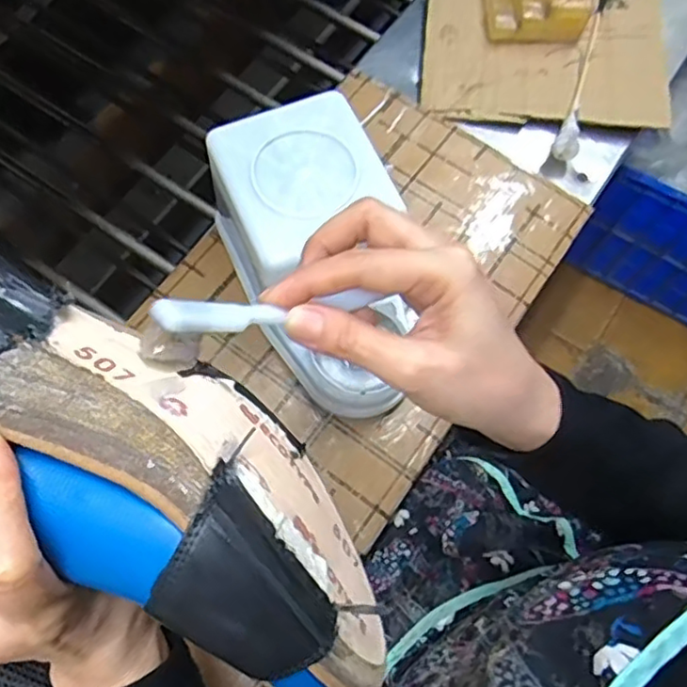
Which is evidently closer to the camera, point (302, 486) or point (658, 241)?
point (302, 486)

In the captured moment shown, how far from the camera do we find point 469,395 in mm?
261

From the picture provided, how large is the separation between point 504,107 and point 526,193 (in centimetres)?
9.1

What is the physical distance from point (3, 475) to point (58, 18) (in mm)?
1070

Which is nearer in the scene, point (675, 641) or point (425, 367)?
point (675, 641)

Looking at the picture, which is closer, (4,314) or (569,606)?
(4,314)

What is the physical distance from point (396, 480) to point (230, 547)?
26.2 cm

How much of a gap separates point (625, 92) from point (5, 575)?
582 mm

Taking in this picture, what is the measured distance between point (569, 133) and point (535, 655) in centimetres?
43.2

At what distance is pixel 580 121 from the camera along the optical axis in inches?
21.76

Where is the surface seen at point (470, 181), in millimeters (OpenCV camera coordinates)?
(101, -130, 532)

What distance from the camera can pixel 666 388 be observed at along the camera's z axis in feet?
4.653

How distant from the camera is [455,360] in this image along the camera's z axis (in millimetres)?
258

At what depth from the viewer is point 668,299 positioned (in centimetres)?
140.8

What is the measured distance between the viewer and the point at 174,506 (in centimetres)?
18.3

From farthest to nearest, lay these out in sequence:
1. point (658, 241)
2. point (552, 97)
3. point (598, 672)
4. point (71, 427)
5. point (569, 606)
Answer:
point (658, 241), point (552, 97), point (569, 606), point (598, 672), point (71, 427)

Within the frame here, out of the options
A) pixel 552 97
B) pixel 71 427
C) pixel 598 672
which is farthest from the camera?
pixel 552 97

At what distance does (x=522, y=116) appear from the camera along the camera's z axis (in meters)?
0.564

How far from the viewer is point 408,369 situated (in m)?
0.257

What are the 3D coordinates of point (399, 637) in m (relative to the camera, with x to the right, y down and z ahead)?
(0.033, 0.176, 0.374)

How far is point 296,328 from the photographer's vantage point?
0.262 m

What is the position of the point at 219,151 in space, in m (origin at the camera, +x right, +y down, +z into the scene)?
(-0.078, -0.118, 0.400)

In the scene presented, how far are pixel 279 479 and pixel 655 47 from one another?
0.565 m
